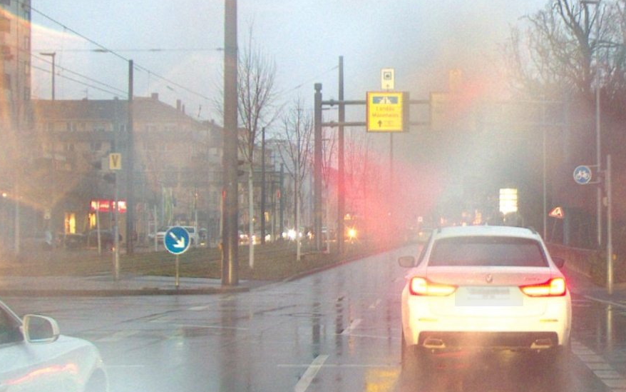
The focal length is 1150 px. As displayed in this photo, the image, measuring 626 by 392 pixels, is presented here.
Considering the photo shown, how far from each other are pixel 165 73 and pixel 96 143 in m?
2.47

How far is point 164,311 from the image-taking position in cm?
2662

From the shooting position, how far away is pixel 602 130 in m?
42.6

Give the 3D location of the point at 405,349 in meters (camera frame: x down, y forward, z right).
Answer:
(1.43, 11.26, 0.90)

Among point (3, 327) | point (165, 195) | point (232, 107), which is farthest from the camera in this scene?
point (232, 107)

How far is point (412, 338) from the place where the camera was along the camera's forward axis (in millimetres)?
11288

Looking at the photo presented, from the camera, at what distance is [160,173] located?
3133 centimetres

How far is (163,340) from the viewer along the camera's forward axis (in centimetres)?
2670

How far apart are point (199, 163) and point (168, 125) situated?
15.2ft

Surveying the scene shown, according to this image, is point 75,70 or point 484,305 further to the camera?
point 75,70

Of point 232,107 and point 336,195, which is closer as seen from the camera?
point 232,107

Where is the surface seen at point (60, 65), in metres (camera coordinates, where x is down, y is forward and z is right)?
(-3.18, 30.73, -6.39)

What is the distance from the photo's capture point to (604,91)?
4165 centimetres

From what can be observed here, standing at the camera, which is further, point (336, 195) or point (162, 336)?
point (336, 195)

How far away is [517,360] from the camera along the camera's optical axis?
1114cm

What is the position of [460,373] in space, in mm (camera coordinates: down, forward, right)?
(1657, 11168, 1442)

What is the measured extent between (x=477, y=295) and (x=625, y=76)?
31794mm

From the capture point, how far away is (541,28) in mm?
49654

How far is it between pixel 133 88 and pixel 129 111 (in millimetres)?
604

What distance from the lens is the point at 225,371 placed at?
26514 mm

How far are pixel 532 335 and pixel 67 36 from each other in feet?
71.9

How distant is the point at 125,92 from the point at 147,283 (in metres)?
6.46

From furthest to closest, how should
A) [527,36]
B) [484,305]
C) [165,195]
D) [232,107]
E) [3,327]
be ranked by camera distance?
[527,36]
[232,107]
[165,195]
[484,305]
[3,327]
